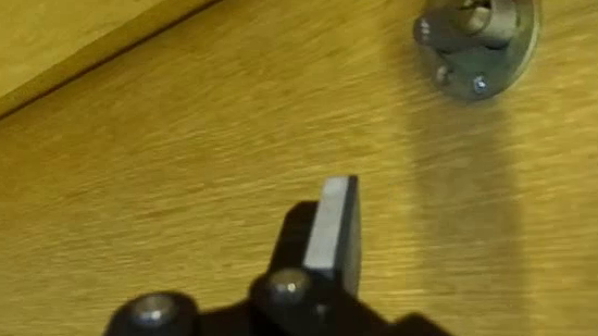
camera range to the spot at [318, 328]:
105 mm.
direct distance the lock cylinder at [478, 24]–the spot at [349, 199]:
95 mm.
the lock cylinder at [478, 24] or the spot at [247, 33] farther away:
The spot at [247, 33].
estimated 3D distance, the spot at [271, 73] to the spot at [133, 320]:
205 mm.
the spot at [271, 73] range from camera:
307 mm.
